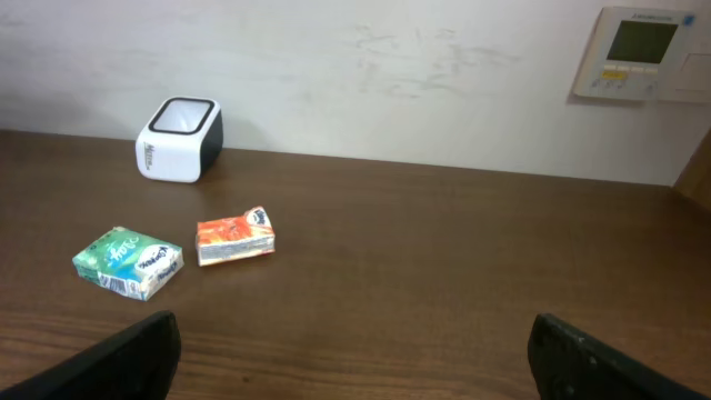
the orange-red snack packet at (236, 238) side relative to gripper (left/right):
left
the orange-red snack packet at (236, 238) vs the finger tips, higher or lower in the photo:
higher
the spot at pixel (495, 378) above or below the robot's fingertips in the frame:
below
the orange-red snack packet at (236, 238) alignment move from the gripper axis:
left 4.6 in; down 4.4 in
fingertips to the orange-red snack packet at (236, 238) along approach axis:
9.3 in
